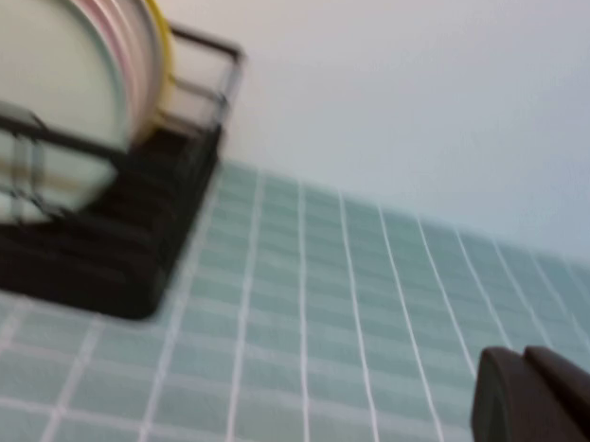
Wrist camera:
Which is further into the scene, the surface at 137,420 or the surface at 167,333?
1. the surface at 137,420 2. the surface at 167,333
2
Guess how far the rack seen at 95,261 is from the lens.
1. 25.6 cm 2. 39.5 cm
2
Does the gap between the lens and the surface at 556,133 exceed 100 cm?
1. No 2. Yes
1
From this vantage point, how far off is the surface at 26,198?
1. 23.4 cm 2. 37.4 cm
2
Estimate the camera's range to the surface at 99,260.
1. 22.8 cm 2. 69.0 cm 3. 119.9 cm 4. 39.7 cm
4
